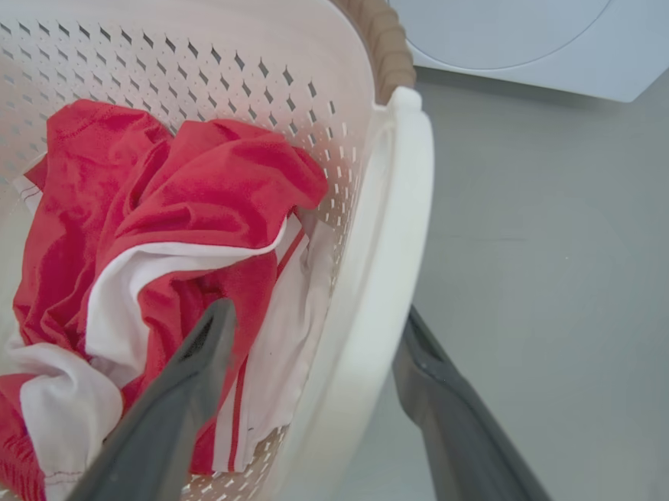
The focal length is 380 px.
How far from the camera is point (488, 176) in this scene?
26.5 cm

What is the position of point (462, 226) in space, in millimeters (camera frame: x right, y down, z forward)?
(82, -15, 253)

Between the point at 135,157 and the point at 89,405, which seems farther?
the point at 135,157

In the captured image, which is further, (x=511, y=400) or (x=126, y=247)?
(x=511, y=400)

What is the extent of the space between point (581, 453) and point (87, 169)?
0.336 m

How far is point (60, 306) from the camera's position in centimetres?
17.4

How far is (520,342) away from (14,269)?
33.5 centimetres

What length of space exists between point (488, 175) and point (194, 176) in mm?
197

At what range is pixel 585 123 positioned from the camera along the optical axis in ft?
0.912

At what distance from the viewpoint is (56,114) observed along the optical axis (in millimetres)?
239

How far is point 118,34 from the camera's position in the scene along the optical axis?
200 millimetres

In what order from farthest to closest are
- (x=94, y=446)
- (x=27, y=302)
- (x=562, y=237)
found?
(x=562, y=237)
(x=27, y=302)
(x=94, y=446)

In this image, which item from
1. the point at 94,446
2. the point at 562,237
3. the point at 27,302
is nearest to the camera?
the point at 94,446

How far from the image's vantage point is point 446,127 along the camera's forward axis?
274 mm

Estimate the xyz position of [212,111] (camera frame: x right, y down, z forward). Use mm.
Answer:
(-71, -80, 217)

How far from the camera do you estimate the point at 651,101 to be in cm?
28.2

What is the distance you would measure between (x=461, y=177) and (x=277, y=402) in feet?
0.625

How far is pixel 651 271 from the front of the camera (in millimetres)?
242

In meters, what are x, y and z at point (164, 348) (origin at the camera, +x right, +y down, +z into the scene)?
(-0.063, 0.036, 0.131)

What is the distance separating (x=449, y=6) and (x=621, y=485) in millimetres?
290

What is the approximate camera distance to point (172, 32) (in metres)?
0.190

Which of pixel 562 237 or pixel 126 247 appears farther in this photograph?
pixel 562 237

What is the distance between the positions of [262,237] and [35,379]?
10.1 centimetres
